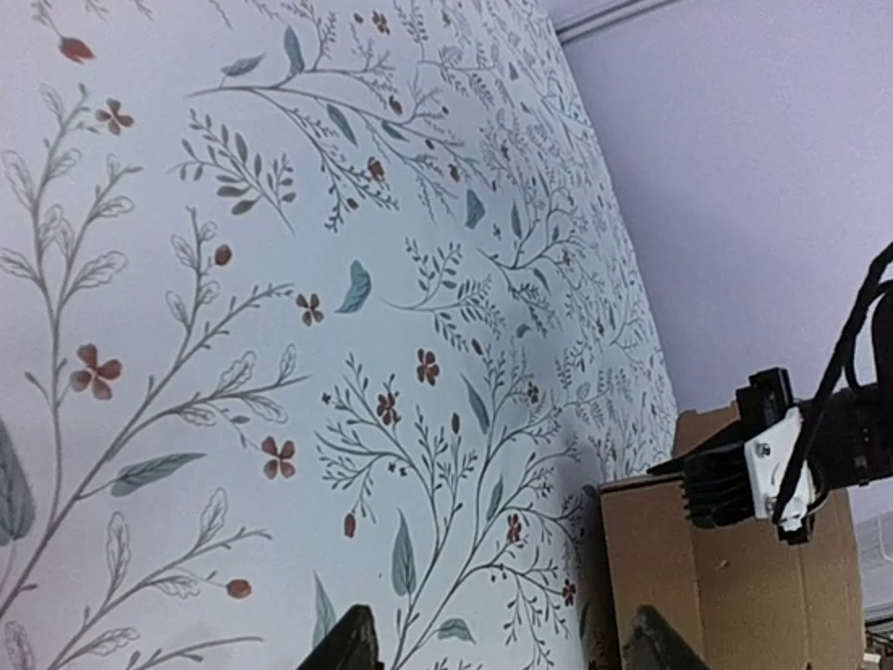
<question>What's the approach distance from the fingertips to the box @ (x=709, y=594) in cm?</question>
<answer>16.9</answer>
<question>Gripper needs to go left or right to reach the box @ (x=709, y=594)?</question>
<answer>right</answer>
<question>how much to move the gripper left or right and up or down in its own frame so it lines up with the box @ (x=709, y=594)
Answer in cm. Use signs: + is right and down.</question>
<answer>(13.9, 20.1)</answer>
